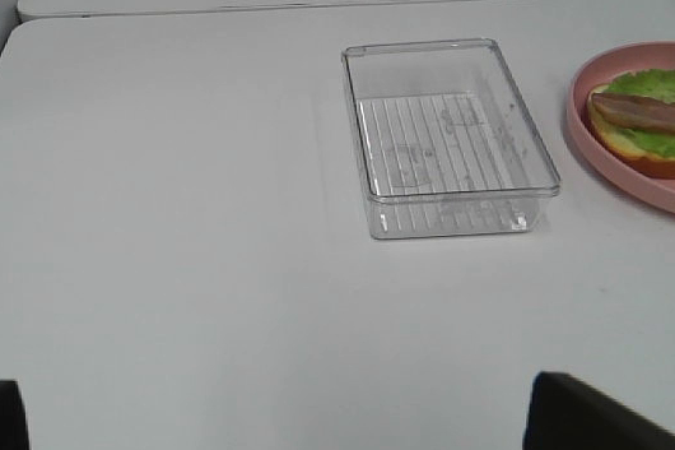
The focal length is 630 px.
Query: left or right of the gripper, the plate near (x=664, y=194)?
[A] right [B] left
Result: [A]
Query: Report the distance the plate near (x=664, y=194) lies ahead of the fingertips along the gripper's heading.
[A] 73.0cm [B] 33.9cm
Result: [B]
